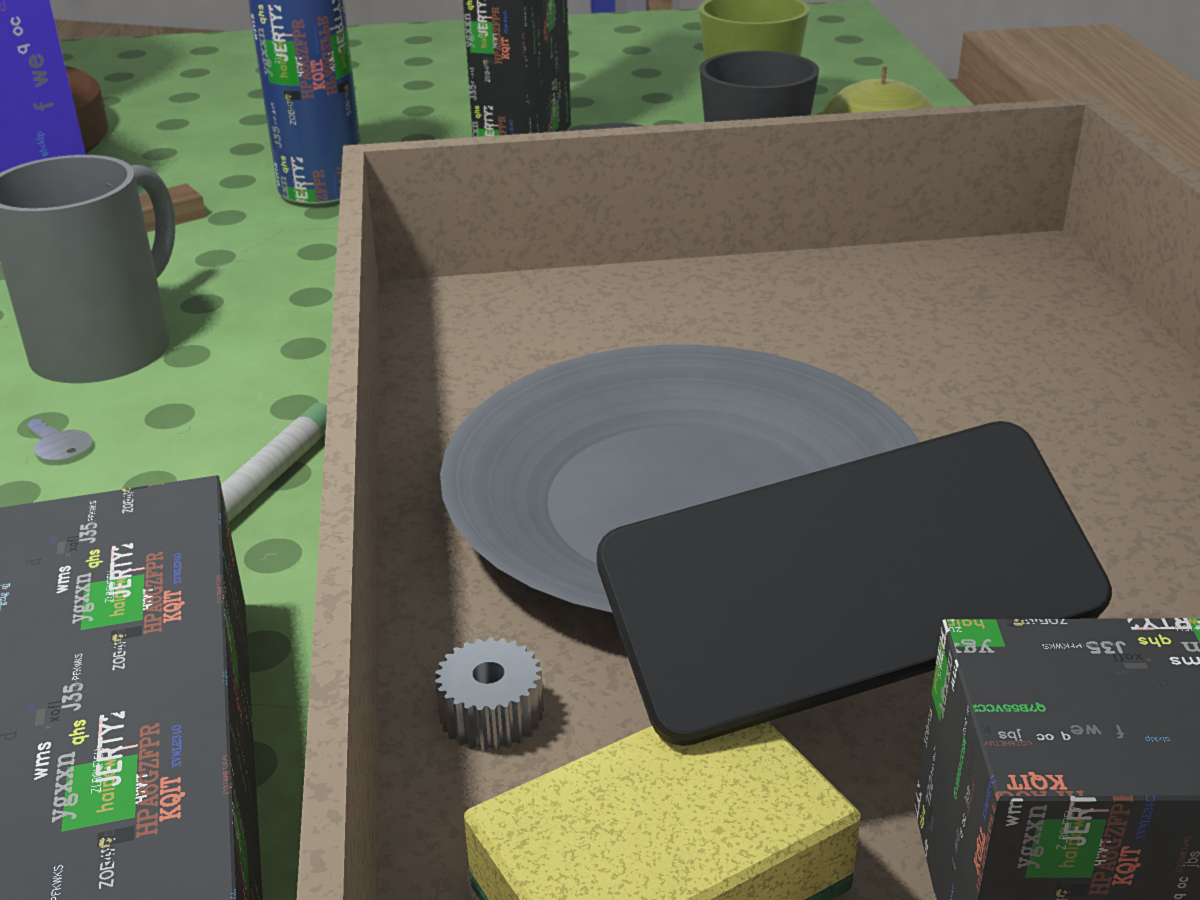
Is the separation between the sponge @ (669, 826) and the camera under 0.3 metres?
No
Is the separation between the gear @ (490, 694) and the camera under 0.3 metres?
No
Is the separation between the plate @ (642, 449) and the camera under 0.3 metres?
No
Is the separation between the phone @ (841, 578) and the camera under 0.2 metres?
No
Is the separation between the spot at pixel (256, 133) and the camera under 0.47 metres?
No
